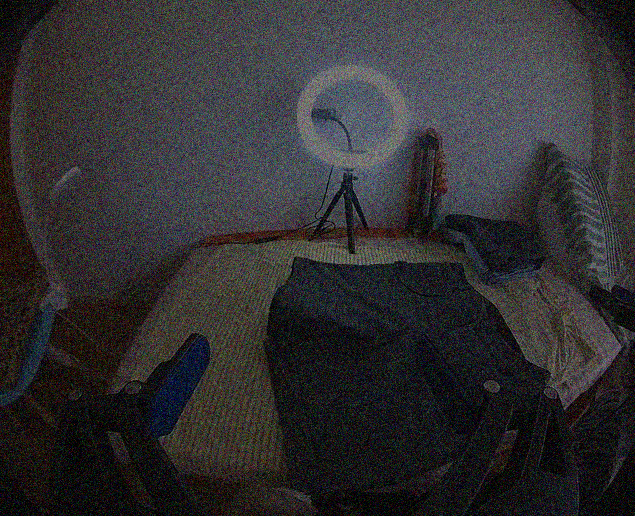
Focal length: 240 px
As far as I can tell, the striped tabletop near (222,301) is 46.2 centimetres from the camera.
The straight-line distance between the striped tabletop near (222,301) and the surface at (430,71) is 78.9 centimetres.
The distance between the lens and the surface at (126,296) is 91.0 centimetres.
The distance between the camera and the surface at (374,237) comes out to 66.9 centimetres.
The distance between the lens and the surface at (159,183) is 64.8 centimetres.
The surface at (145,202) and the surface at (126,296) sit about 54.2 centimetres from each other.
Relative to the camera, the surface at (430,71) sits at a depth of 46.0 centimetres.
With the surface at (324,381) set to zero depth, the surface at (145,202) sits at 37.6 centimetres.
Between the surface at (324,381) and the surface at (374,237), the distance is 46.0 centimetres.
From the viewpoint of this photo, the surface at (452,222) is 61.2 centimetres away.
